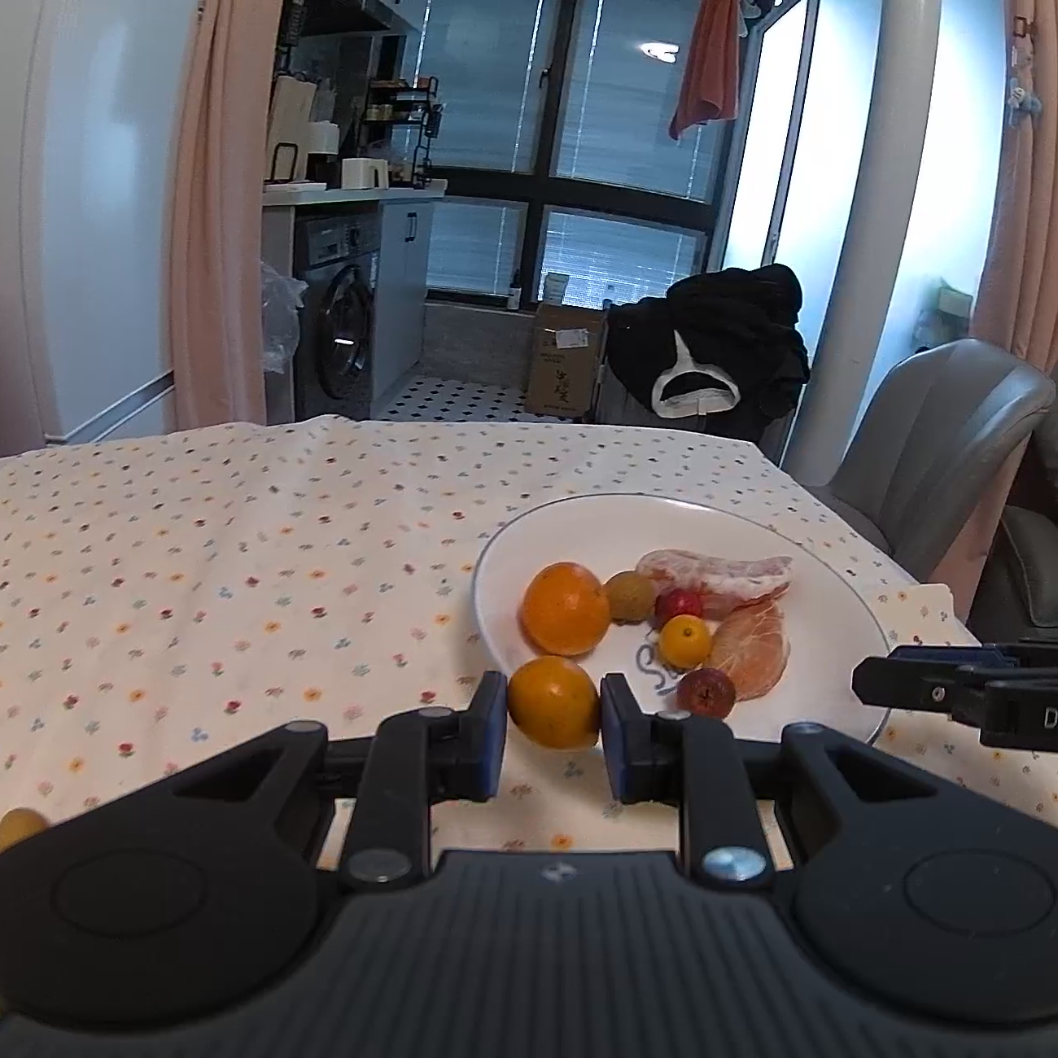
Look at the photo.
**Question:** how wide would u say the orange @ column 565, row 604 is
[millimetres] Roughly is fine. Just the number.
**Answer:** 42

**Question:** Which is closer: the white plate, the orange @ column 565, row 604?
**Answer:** orange

